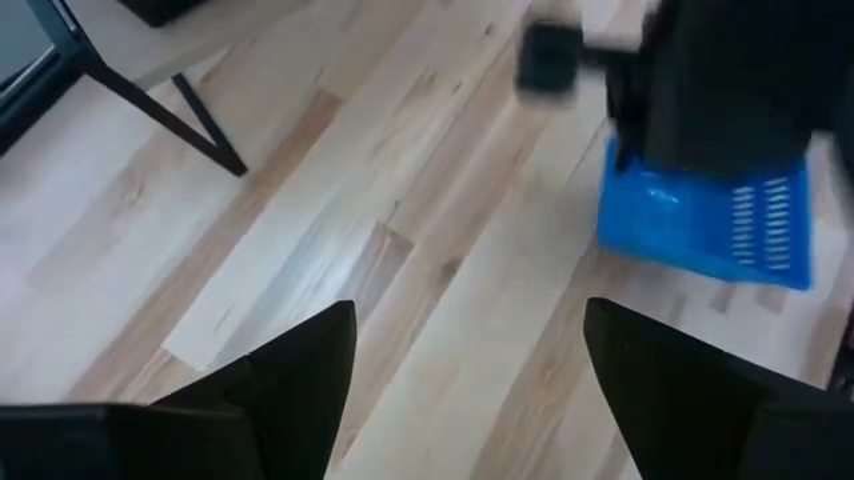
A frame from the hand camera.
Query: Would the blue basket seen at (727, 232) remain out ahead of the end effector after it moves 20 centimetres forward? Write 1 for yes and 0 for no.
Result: 1
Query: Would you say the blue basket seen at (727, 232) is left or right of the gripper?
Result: right
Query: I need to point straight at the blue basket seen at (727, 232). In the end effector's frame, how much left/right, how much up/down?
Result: right by 26.4 centimetres, then down by 7.0 centimetres
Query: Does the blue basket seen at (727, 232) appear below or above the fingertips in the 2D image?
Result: above
